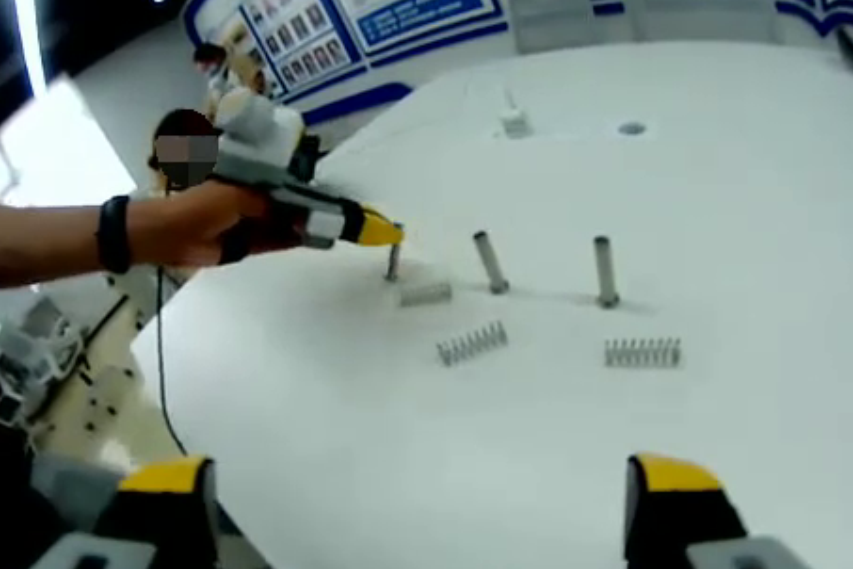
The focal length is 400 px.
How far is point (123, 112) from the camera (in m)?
3.135
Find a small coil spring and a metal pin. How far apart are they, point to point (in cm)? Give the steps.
Small coil spring: at (484, 338), depth ≈ 29.0 cm
Metal pin: at (481, 238), depth ≈ 29.6 cm
Offset across the image ≈ 7.5 cm
Depth offset = 29.6 - 29.0 = 0.6 cm
Total distance = sqrt(offset across the image^2 + depth offset^2) = sqrt(7.5^2 + 0.6^2) = 7.5 cm
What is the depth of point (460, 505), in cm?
20.3
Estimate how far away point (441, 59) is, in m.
2.351
